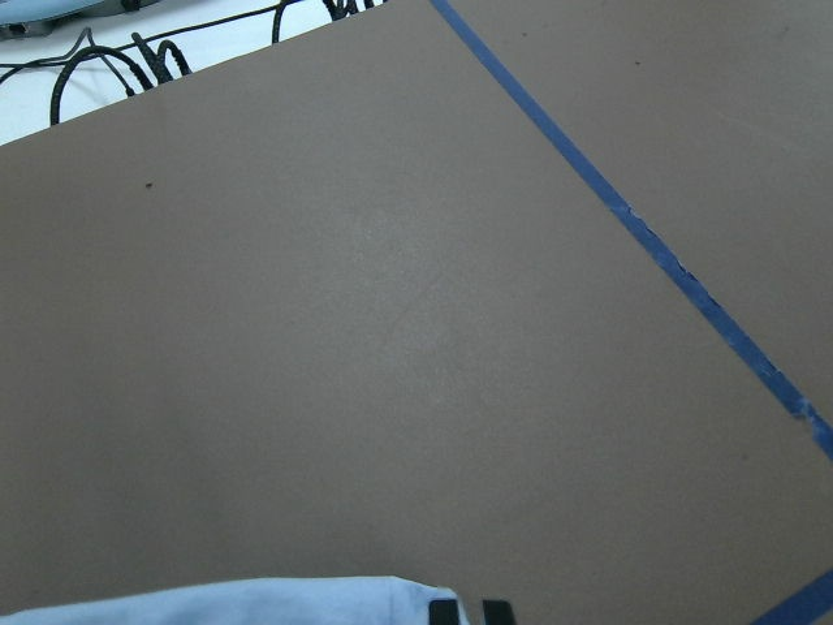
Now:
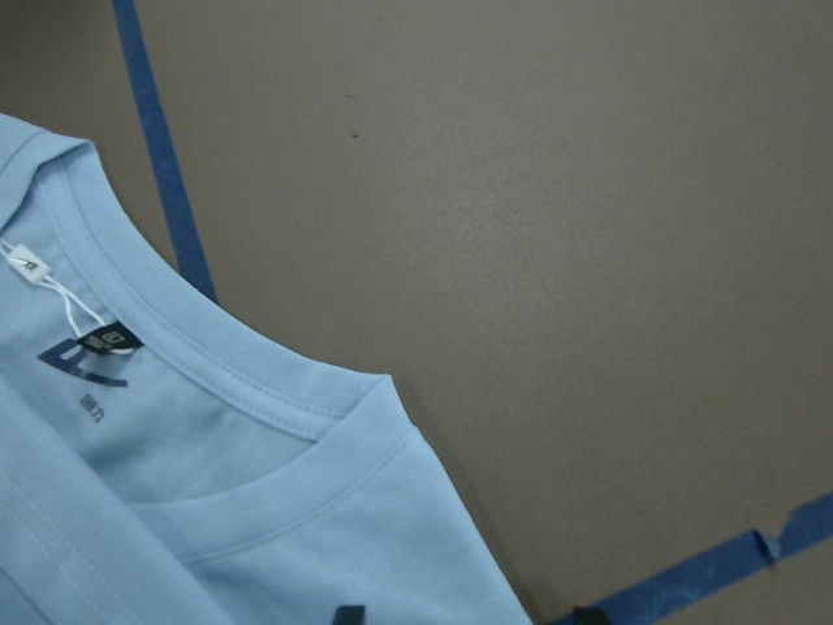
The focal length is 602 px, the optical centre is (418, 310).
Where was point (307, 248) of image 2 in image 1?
out of view
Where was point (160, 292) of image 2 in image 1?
out of view
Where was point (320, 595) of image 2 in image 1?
out of view
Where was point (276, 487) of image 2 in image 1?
out of view
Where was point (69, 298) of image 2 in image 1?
out of view
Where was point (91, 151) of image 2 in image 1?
out of view
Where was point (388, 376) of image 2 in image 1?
out of view
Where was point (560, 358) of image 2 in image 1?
out of view
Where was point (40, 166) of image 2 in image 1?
out of view
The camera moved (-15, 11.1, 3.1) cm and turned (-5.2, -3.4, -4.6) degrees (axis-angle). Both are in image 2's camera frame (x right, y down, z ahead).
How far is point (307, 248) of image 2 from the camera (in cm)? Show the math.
Same point in image 1: out of view, so can't triangulate
Estimated depth ≈ 21.8 cm
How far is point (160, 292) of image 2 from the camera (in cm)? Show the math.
Same point in image 1: out of view, so can't triangulate
Estimated depth ≈ 21.4 cm
